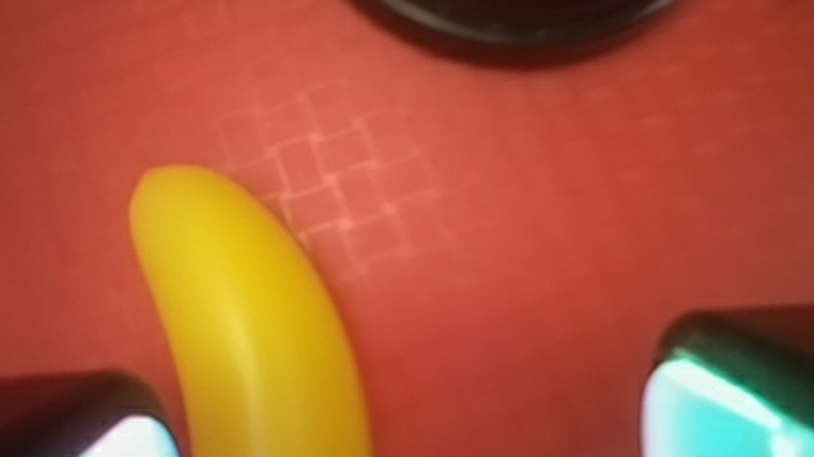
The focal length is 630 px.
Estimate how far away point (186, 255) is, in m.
0.095
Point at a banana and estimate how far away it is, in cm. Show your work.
Pixel: (276, 415)
Opposite edges: (187, 406), (360, 387)
Apparent span = sqrt((360 - 187)^2 + (406 - 387)^2) = 174 px
Actual span ≈ 2.5 cm
Depth = focal length * actual span / apparent span = 630 * 2.5 / 174 = 9.1 cm
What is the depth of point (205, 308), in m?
0.092
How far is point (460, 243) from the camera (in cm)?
11.4
